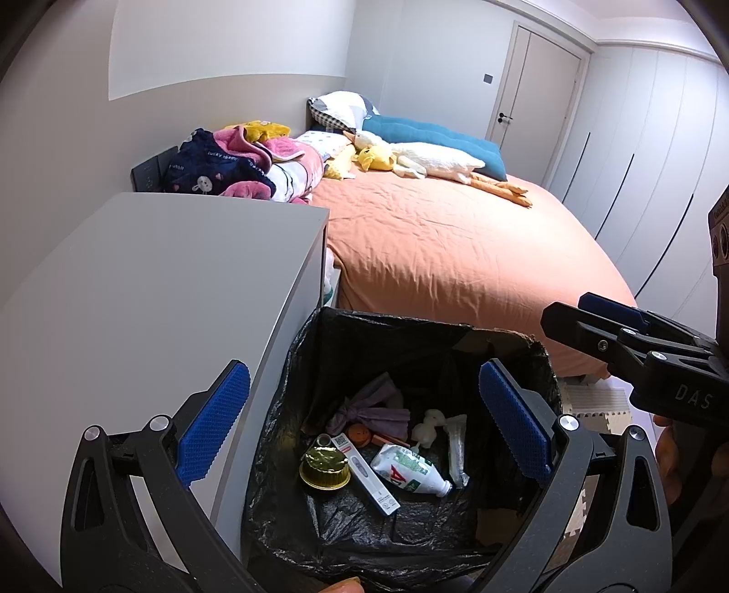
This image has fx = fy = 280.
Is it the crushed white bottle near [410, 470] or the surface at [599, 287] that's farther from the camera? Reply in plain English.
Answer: Measured from the camera, the farther of the crushed white bottle near [410, 470] and the surface at [599, 287] is the surface at [599, 287].
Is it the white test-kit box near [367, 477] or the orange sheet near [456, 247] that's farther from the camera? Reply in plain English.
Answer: Measured from the camera, the farther of the white test-kit box near [367, 477] and the orange sheet near [456, 247] is the orange sheet.
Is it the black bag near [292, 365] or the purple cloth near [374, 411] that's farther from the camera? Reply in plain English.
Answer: Measured from the camera, the farther of the black bag near [292, 365] and the purple cloth near [374, 411] is the purple cloth.
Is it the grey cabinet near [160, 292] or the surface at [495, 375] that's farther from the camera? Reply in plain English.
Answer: Measured from the camera, the farther of the grey cabinet near [160, 292] and the surface at [495, 375] is the grey cabinet near [160, 292].
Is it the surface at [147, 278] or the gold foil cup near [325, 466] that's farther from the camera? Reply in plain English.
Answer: Measured from the camera, the farther of the surface at [147, 278] and the gold foil cup near [325, 466] is the gold foil cup near [325, 466].
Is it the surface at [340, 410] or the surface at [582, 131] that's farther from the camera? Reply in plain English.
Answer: Measured from the camera, the farther of the surface at [340, 410] and the surface at [582, 131] is the surface at [582, 131].
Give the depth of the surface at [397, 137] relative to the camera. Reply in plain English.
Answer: Along the camera's viewing axis, the surface at [397, 137] is 162.5cm out.
